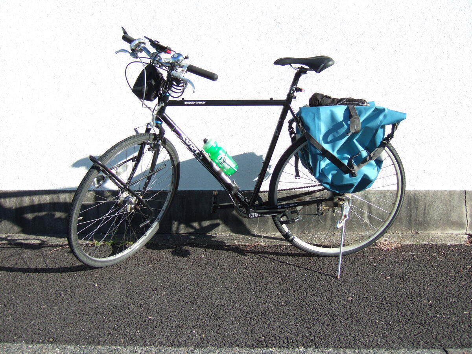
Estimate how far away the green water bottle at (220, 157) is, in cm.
298.0
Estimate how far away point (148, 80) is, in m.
2.732
